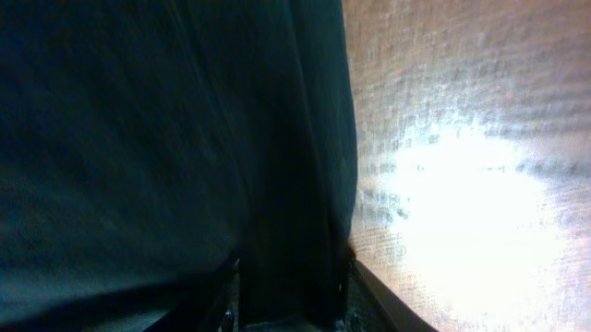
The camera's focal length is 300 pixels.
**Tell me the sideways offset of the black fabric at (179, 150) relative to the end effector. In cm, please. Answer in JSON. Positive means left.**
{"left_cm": 3.0}

